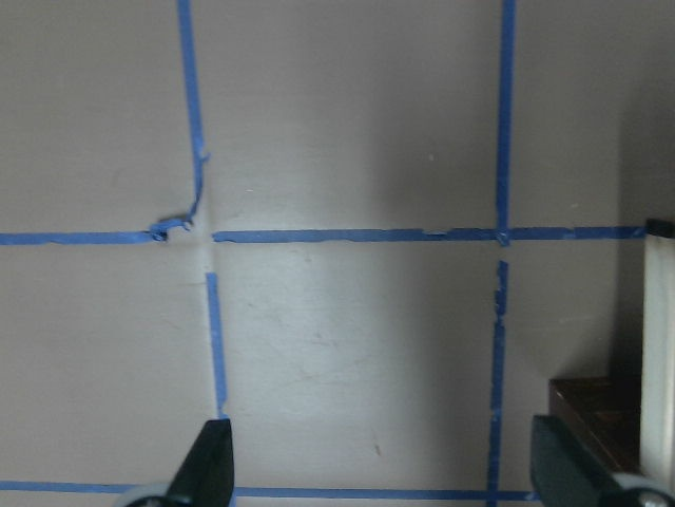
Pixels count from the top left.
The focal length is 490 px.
Is the spot at (25, 324) farther from the camera than the spot at (171, 38), or is it the other way around?
Options: the spot at (171, 38) | the spot at (25, 324)
the spot at (25, 324)

What's the as-the-crow-flies distance from the spot at (383, 400) to the spot at (25, 324)?
Options: 0.323 m | 0.589 m | 0.177 m
0.323 m

Now find how far the spot at (460, 440) is from the spot at (24, 198).
Options: 0.426 m | 0.681 m | 0.267 m | 0.167 m
0.426 m

How far is the spot at (171, 38) located from the spot at (100, 239)?
Options: 0.093 m | 0.050 m | 0.027 m | 0.173 m
0.173 m

How far is the spot at (383, 400) from where the picture was taken?
Options: 0.201 m | 0.432 m
0.432 m

